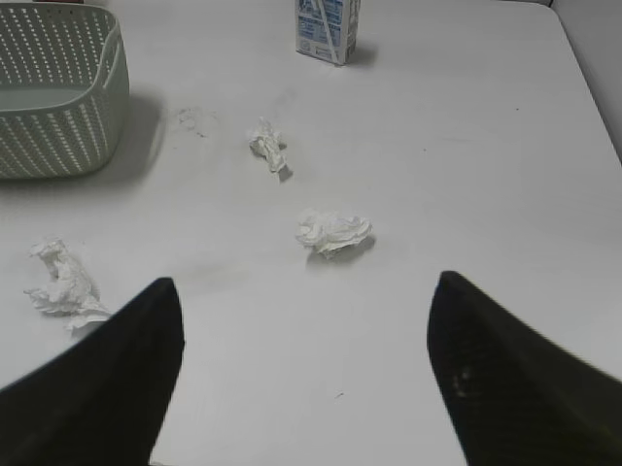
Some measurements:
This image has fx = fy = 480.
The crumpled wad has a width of 0.04 m.
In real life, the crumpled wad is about 0.05 m long.
